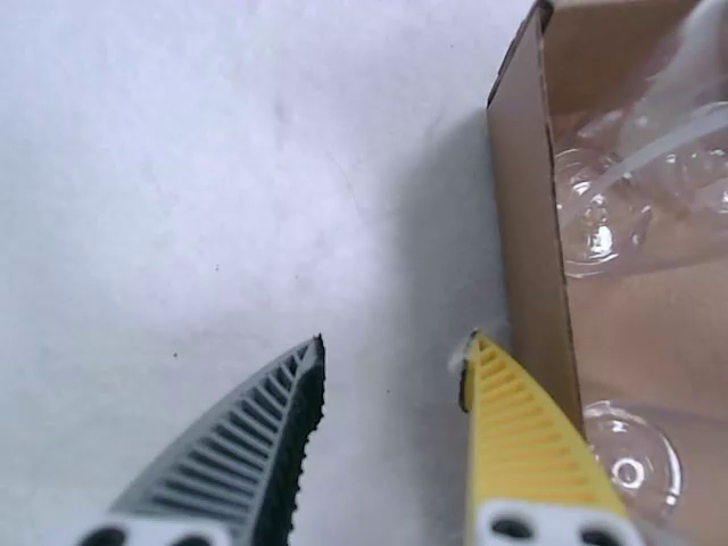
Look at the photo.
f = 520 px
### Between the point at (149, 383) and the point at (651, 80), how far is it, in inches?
Around 6.9 inches.

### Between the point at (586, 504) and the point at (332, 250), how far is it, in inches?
Around 4.1 inches.

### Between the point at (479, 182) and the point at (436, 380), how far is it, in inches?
Around 2.5 inches.

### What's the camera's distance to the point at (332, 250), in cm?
16.2 centimeters.

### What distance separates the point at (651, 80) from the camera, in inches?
Depth: 5.9 inches.

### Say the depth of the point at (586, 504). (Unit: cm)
About 7.6 centimeters from the camera.

